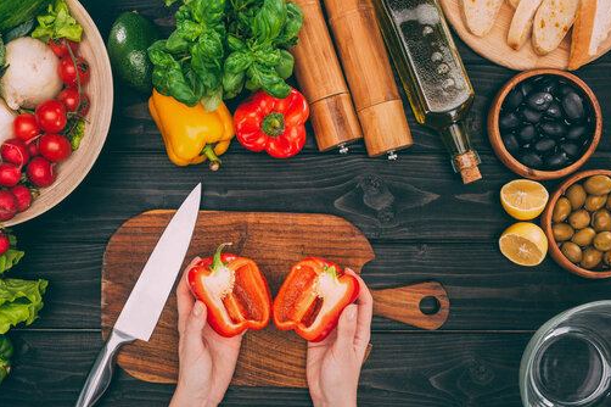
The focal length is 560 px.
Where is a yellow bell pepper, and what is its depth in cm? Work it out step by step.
Pixel: (191, 130)
Endpoints: (147, 104), (226, 149)
Size in the image = sqrt((226 - 147)**2 + (149 - 104)**2) = 91 px
Real size ~ 10.4 cm
Distance from the camera = focal length * real size / size in the image = 560 * 10.4 / 91 = 64.0 cm
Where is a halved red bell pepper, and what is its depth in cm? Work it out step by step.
Pixel: (231, 293)
Endpoints: (205, 260), (259, 328)
Size in the image = sqrt((259 - 205)**2 + (328 - 260)**2) = 87 px
Real size ~ 10.0 cm
Distance from the camera = focal length * real size / size in the image = 560 * 10.0 / 87 = 64.4 cm
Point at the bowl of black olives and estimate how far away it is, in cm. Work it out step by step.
Pixel: (544, 123)
Endpoints: (494, 150), (595, 96)
Size in the image = sqrt((595 - 494)**2 + (150 - 96)**2) = 115 px
Real size ~ 13.3 cm
Distance from the camera = focal length * real size / size in the image = 560 * 13.3 / 115 = 64.8 cm
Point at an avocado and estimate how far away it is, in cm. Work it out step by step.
Pixel: (133, 50)
Endpoints: (128, 12), (138, 90)
Size in the image = sqrt((138 - 128)**2 + (90 - 12)**2) = 79 px
Real size ~ 8.7 cm
Distance from the camera = focal length * real size / size in the image = 560 * 8.7 / 79 = 61.7 cm
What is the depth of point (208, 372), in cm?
66.6
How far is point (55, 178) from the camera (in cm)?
61.9
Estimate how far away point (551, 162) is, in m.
0.65
